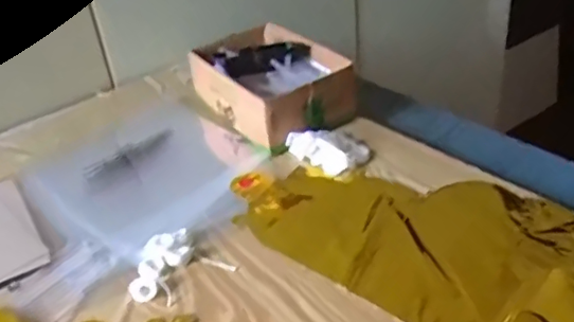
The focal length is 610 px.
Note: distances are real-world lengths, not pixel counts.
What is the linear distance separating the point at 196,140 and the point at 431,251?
31.8cm

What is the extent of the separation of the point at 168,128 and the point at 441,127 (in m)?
0.33

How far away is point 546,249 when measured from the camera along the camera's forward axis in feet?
1.69

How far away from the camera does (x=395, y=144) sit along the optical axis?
67.6cm

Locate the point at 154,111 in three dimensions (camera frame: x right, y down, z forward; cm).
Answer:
(-17.1, -6.3, 78.6)

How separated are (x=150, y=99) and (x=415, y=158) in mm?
373

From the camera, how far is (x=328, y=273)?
51.8cm

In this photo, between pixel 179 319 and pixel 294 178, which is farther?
pixel 294 178

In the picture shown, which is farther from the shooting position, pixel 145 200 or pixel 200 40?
pixel 200 40

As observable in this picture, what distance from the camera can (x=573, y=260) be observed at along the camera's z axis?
1.651 ft

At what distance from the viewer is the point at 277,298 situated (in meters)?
0.50

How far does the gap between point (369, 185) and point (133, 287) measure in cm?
24.6

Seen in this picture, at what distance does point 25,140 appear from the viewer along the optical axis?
77.9 centimetres

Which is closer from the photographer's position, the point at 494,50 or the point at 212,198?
the point at 212,198

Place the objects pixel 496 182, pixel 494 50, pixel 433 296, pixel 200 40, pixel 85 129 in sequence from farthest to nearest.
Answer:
1. pixel 494 50
2. pixel 200 40
3. pixel 85 129
4. pixel 496 182
5. pixel 433 296

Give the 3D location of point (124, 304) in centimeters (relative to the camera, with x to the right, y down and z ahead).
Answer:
(-13.6, 12.0, 51.2)

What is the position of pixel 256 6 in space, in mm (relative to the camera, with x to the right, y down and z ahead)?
(-56, -287, 1141)

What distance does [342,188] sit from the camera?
1.994ft

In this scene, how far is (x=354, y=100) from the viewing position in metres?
0.71

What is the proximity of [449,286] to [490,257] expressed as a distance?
5.2cm

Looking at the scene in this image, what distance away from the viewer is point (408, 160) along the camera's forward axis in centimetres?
64.8

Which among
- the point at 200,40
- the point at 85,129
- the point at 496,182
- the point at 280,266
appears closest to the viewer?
the point at 280,266

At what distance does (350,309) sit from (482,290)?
105mm
